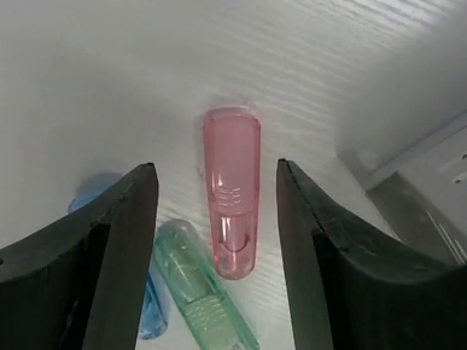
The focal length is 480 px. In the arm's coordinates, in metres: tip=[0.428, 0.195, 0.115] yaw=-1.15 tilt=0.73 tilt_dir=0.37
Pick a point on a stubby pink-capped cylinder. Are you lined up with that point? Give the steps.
Stubby pink-capped cylinder: pixel (232, 129)
Going straight down, the gripper lands at: (216, 124)
Offset right in the picture ≈ 0.007 m
Offset up in the picture ≈ -0.003 m
Picture right, in the arm's axes = (cos(yaw), sin(yaw)) = (cos(-1.15), sin(-1.15)) = (0.408, -0.913)
Picture up, in the arm's axes = (-sin(yaw), cos(yaw)) = (0.913, 0.408)
Move = offset right × picture right + offset up × picture up = 0.007 × (0.408, -0.913) + (-0.003) × (0.913, 0.408) = (0.000, -0.008) m
Target = tip + move = (0.428, 0.195) + (0.000, -0.008) = (0.428, 0.187) m
Length of the move = √(0.000² + (-0.008)²) = 0.008 m
Lined up (within 0.02 m)? 0.008 < 0.02, so yes
